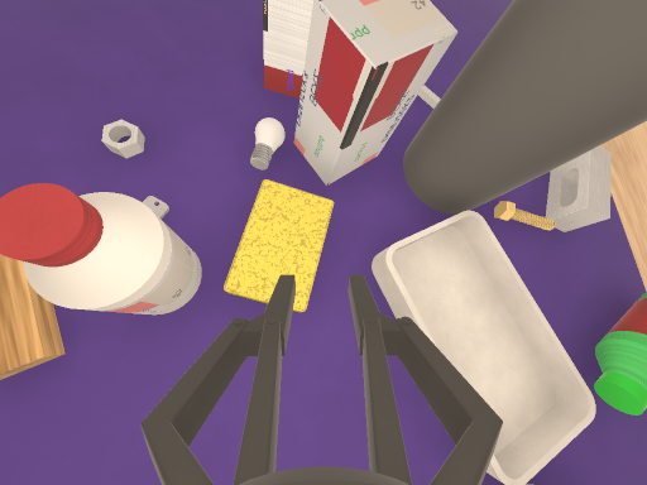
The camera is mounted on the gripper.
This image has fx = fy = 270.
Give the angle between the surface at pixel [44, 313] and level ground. 90°
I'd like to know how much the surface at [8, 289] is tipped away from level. 0°
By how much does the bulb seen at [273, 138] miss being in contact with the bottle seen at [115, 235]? 89 mm
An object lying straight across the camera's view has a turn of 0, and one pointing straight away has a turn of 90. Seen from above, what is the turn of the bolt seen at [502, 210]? 13°
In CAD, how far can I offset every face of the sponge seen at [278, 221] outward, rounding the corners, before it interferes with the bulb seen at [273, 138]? 17 mm
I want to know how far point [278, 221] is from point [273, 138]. 81 mm
